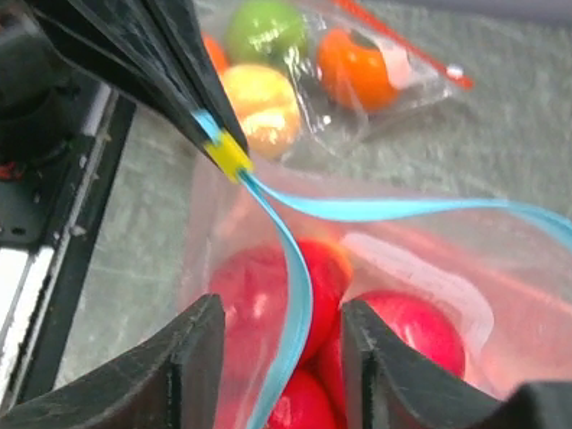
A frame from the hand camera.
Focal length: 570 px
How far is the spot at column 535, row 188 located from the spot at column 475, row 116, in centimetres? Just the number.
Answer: 9.3
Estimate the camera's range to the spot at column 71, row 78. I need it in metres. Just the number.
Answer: 0.517
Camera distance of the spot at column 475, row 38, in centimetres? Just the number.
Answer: 61.6
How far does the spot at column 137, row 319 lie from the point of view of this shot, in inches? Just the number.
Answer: 16.7
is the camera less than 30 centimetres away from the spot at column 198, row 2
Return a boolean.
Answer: False
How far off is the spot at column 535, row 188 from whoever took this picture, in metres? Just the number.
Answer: 0.517
